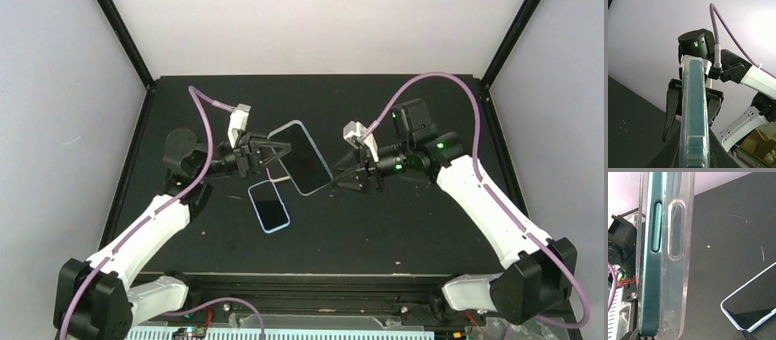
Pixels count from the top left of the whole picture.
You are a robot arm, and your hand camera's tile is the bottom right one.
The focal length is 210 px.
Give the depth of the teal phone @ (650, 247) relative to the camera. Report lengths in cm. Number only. 7.3
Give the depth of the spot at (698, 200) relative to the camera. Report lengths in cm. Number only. 67.2
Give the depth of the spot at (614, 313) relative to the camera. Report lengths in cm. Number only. 48.5
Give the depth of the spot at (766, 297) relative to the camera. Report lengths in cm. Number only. 37.1
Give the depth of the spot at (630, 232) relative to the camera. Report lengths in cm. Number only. 46.4
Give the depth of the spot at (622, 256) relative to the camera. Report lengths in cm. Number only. 45.6
